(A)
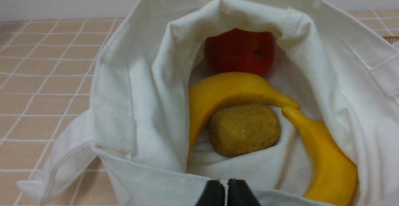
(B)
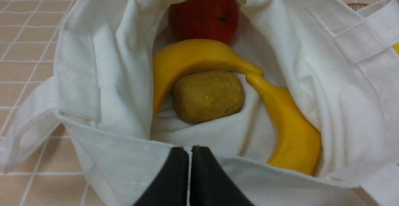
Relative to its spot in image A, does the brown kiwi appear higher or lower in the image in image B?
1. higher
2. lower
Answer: 1
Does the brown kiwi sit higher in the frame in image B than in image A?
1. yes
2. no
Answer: 1
